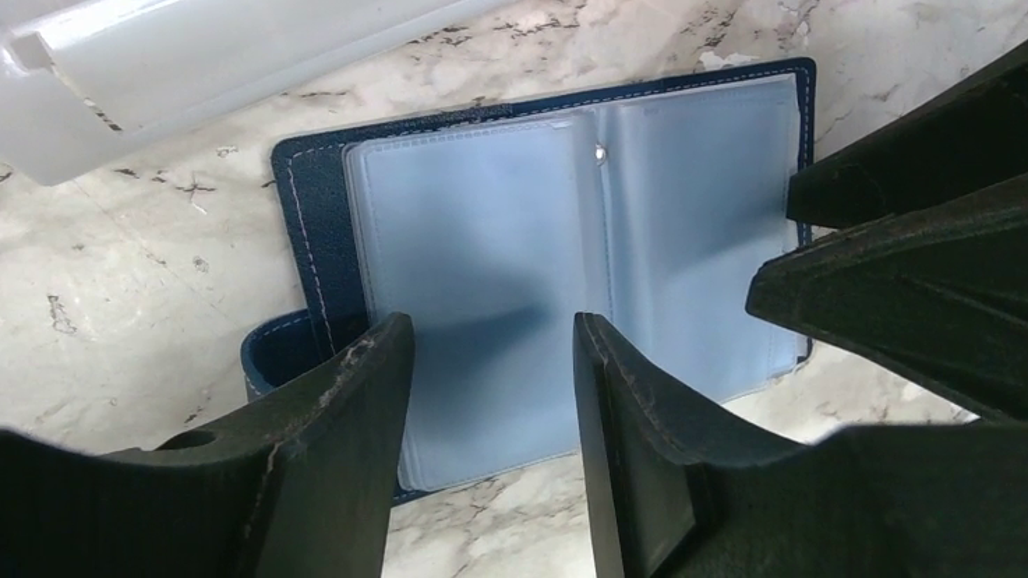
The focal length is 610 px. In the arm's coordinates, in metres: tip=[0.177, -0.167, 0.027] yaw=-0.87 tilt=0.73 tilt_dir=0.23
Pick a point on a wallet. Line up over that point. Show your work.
Wallet: at (491, 221)
Where the gripper would land: (480, 312)
Gap right in the picture ≈ 0.003 m
Gap up in the picture ≈ 0.024 m
Picture right, in the arm's axes = (cos(yaw), sin(yaw)) = (cos(-0.87), sin(-0.87)) = (0.645, -0.764)
Picture up, in the arm's axes = (-sin(yaw), cos(yaw)) = (0.764, 0.645)
Move = gap right · picture right + gap up · picture up = 0.003 · (0.645, -0.764) + 0.024 · (0.764, 0.645) = (0.020, 0.013) m
Goal = tip + move = (0.177, -0.167) + (0.020, 0.013) = (0.197, -0.154) m
Distance to move = √(0.020² + 0.013²) = 0.024 m
Already lined up (within 0.02 m)? 0.024 ≥ 0.02, so no
